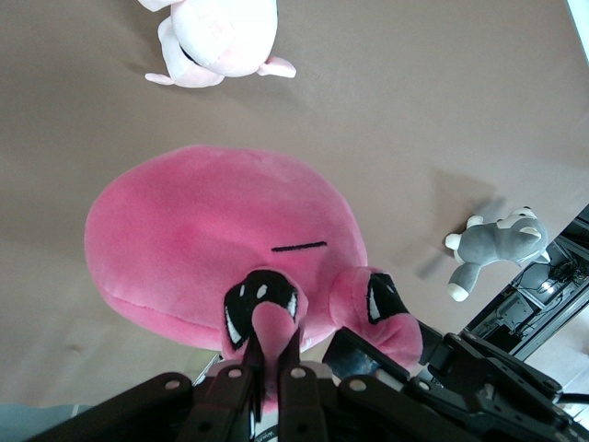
Could you estimate how far the pink toy at pixel column 215, row 244 is from the camera?
a. 31.7 cm b. 18.9 cm c. 53.1 cm
b.
More than 20 cm wide: is that true of the pink toy at pixel column 215, row 244?
a. Yes b. No
b.
